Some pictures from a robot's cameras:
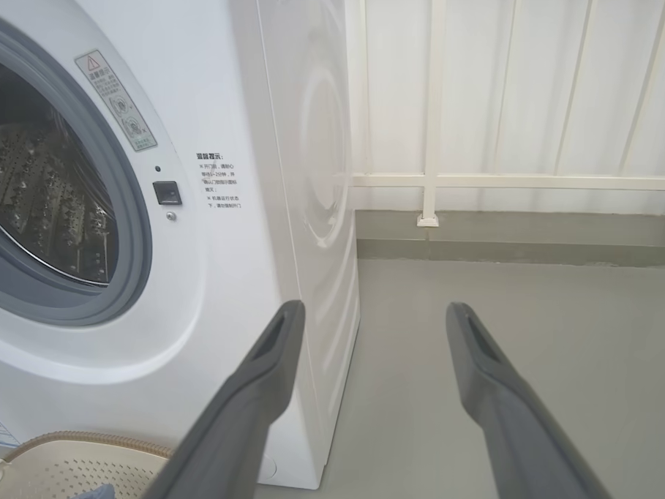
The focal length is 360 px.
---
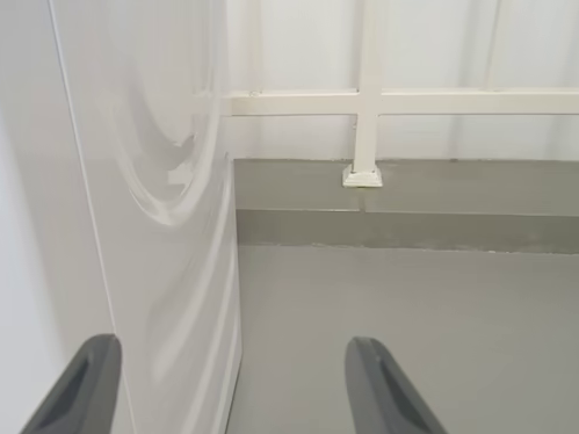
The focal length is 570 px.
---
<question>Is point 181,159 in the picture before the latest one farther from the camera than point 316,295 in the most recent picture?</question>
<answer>No</answer>
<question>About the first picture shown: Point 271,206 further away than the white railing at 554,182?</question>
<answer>No</answer>
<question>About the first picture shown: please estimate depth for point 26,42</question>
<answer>290 mm</answer>
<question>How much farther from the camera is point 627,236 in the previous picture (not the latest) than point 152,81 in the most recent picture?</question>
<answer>641 mm</answer>
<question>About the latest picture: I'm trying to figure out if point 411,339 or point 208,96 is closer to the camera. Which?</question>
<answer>Point 208,96</answer>
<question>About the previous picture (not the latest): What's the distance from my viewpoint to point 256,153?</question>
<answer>284 mm</answer>
